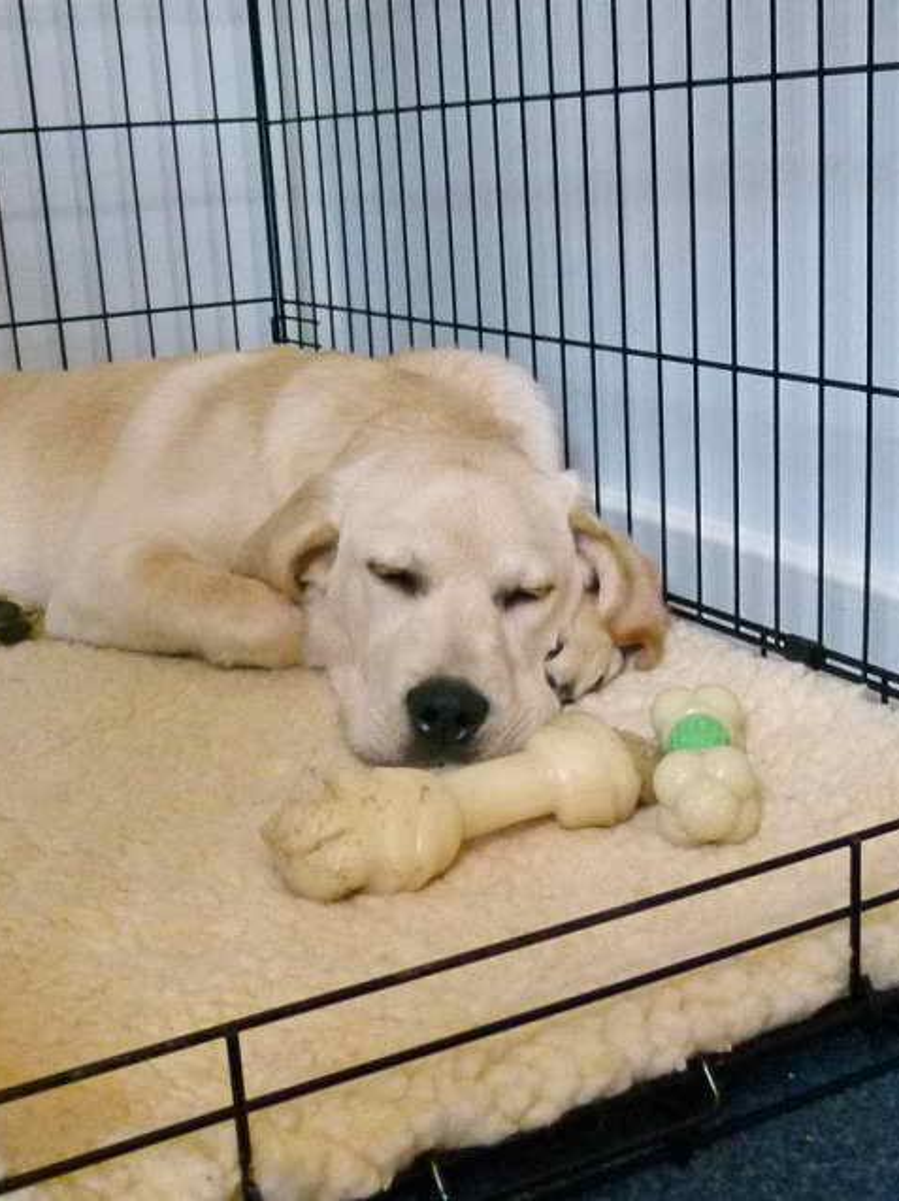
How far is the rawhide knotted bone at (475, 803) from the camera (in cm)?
58.9
